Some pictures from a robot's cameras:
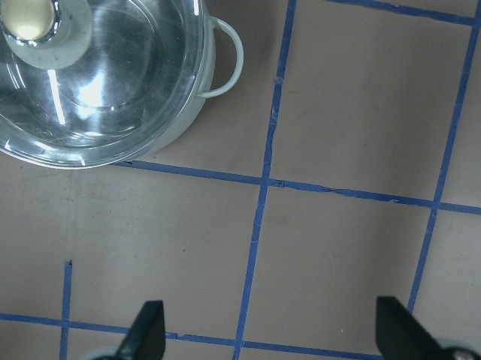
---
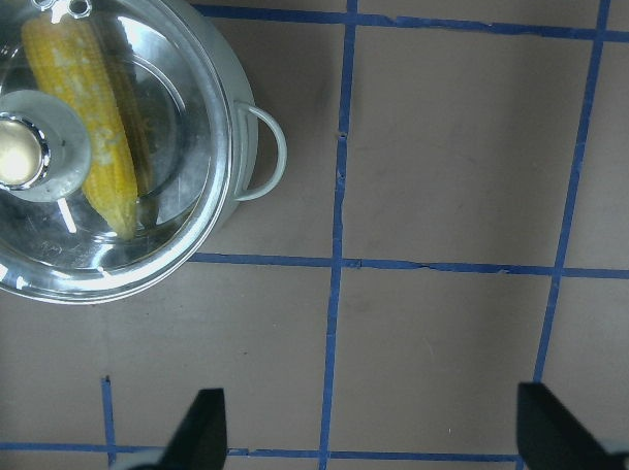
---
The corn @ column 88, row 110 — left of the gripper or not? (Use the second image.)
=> yep
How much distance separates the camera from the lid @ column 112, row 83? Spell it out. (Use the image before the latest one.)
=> thirty-seven centimetres
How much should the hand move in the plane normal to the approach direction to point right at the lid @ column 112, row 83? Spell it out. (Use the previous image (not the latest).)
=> left: fifteen centimetres; up: fourteen centimetres
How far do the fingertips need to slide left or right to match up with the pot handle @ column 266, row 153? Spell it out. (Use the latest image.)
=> left: eight centimetres
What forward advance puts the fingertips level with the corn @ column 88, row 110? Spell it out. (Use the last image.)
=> twenty-two centimetres
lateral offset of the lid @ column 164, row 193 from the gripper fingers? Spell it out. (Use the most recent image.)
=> left: sixteen centimetres
